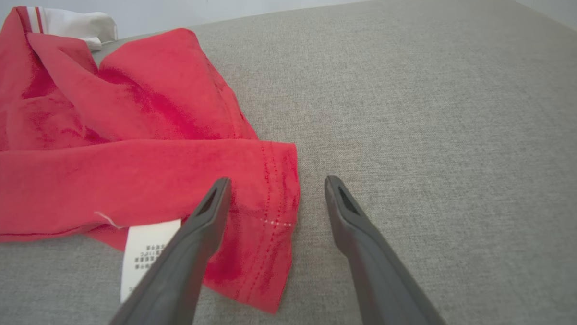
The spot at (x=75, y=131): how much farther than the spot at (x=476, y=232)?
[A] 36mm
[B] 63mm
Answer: B
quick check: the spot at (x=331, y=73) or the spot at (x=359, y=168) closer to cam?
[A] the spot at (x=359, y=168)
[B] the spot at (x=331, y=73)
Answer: A
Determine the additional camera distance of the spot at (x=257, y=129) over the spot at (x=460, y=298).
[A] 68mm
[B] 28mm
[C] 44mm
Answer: A
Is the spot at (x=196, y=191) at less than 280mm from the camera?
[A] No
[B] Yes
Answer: B
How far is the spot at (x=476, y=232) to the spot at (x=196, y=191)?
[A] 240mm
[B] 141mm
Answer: B
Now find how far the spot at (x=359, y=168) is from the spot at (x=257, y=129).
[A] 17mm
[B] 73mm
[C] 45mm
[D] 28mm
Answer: B
